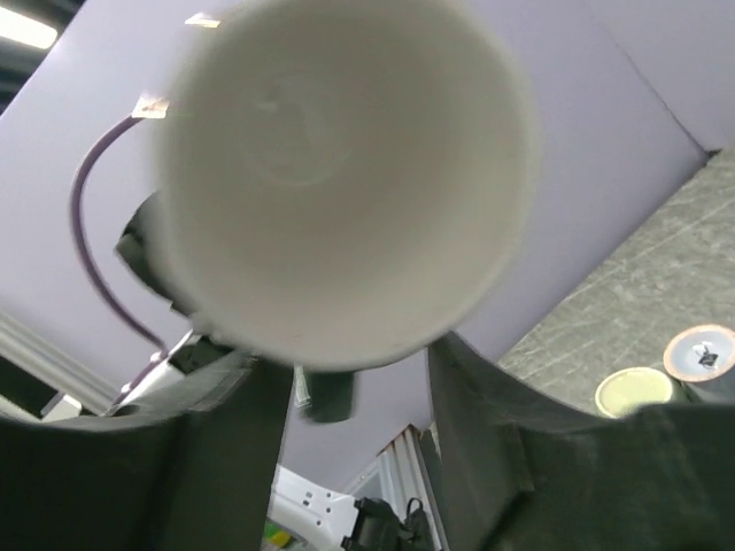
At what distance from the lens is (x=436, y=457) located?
30.78 inches

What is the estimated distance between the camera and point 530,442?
0.153ft

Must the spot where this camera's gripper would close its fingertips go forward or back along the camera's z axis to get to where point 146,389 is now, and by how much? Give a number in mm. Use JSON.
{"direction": "forward", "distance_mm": 273}

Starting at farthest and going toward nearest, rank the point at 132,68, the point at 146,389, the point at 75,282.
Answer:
the point at 75,282 → the point at 132,68 → the point at 146,389

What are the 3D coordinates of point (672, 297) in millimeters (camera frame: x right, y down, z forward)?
(408, 34, 616)

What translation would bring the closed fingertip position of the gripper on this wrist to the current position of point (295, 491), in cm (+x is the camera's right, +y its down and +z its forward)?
(-9.1, 24.5, 39.2)

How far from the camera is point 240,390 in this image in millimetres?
90

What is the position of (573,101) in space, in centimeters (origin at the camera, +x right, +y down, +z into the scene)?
(32.6, -28.3, 73.9)

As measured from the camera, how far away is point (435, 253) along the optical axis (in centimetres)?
11.0

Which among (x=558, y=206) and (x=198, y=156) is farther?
(x=558, y=206)

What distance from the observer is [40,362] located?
2.402 feet

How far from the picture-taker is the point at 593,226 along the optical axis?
802mm

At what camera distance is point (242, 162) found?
0.327 feet

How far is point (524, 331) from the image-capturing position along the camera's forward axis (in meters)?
0.845

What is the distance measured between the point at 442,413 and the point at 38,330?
881mm

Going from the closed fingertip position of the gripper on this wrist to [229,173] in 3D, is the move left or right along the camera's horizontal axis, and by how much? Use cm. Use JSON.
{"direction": "left", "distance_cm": 2.6}

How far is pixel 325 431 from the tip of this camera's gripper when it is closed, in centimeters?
78.6

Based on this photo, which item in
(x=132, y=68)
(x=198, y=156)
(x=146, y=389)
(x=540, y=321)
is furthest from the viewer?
(x=540, y=321)

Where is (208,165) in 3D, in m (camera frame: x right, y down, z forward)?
(-0.035, -0.022, 0.093)

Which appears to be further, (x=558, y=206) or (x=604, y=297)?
(x=558, y=206)

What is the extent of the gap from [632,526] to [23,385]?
990mm

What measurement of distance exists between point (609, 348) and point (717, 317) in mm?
138

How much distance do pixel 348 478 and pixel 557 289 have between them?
555mm

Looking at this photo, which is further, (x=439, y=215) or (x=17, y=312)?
(x=17, y=312)

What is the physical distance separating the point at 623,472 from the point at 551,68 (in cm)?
81.3

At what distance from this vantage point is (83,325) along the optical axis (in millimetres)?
764

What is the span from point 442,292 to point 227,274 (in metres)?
0.049
